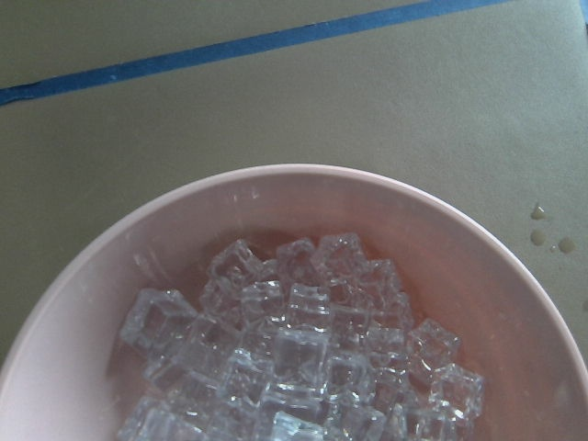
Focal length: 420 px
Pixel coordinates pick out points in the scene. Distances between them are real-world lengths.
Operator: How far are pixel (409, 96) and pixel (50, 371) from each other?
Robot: approx 22.7 centimetres
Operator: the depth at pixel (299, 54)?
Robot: It's about 25.4 centimetres away.
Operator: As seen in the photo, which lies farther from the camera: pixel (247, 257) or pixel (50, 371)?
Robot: It would be pixel (247, 257).
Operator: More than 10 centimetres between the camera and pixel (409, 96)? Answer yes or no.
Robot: yes
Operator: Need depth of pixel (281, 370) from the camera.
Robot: It's roughly 18.9 centimetres from the lens.
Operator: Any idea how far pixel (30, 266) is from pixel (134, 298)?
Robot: Looks like 9.3 centimetres.
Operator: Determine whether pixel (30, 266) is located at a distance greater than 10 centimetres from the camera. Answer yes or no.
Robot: yes
